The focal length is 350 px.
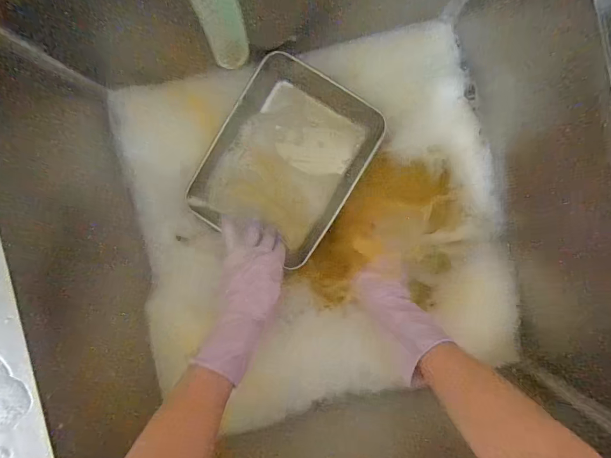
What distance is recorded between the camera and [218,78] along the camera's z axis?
0.52 m

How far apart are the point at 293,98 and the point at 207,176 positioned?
0.569ft

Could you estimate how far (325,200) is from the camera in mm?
541

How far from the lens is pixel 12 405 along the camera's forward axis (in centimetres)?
29.5

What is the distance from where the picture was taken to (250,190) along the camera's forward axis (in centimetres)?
53.4

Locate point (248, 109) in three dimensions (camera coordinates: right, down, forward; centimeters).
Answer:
(-8.4, -17.7, 52.3)

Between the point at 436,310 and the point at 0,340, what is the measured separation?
0.50 m

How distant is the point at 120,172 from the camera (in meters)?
0.50

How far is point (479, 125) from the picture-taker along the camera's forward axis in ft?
1.59

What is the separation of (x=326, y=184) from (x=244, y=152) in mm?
132

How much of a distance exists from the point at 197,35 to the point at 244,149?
6.45 inches

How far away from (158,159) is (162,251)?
136 millimetres

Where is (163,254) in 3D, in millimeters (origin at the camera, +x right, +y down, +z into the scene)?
(-210, 38, 526)

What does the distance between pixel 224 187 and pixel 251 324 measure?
20.9 cm

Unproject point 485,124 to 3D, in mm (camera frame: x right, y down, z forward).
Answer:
(243, -142, 480)

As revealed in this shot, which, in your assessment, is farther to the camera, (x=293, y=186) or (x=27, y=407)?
(x=293, y=186)

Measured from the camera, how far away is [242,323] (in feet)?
1.35

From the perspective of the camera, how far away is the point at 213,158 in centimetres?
51.6

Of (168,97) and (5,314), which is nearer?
(5,314)

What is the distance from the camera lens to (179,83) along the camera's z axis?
0.51m
